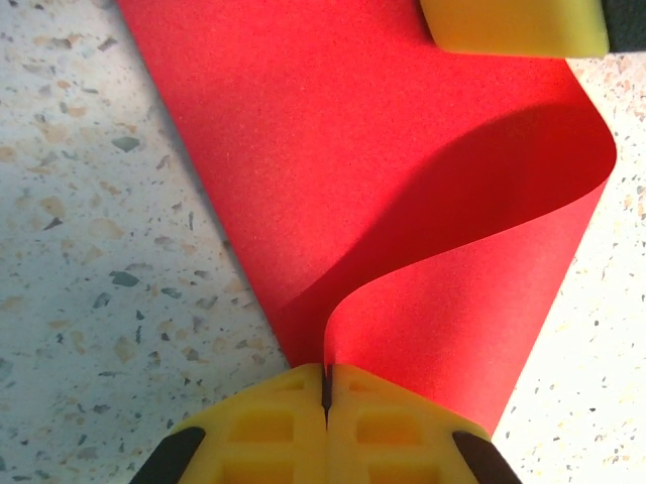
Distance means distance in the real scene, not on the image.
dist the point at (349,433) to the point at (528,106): 9.1 centimetres
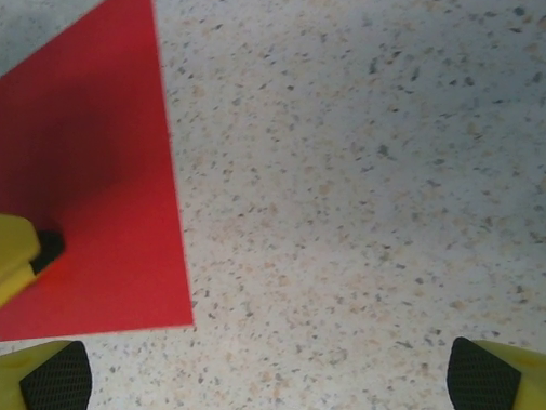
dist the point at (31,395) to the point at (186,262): 13.1 centimetres
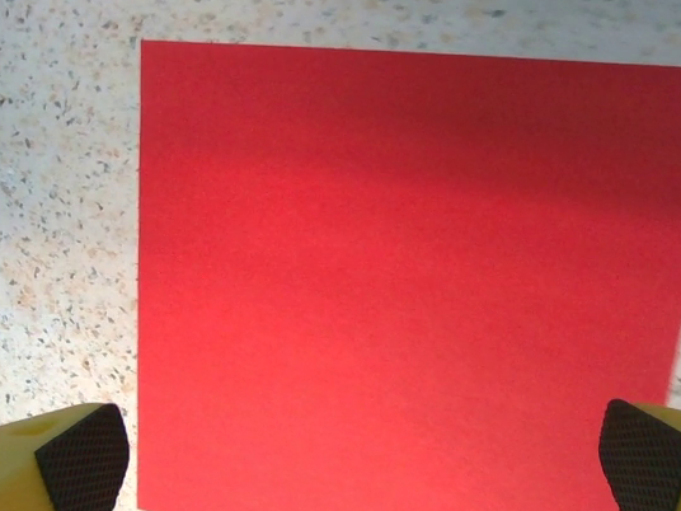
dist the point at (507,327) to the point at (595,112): 7.2 centimetres
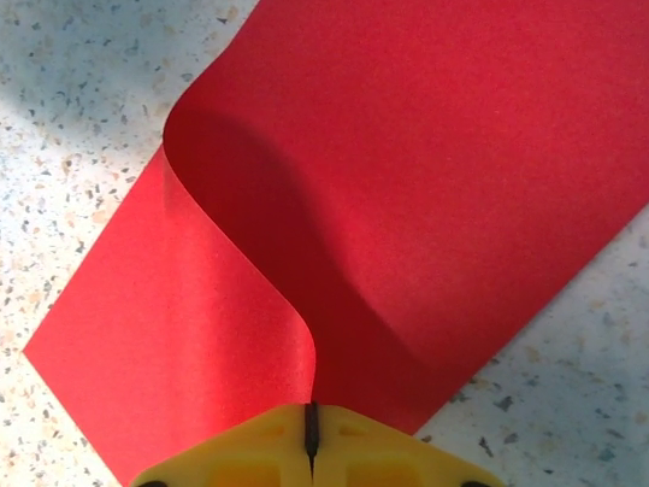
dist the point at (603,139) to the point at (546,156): 1.0 centimetres
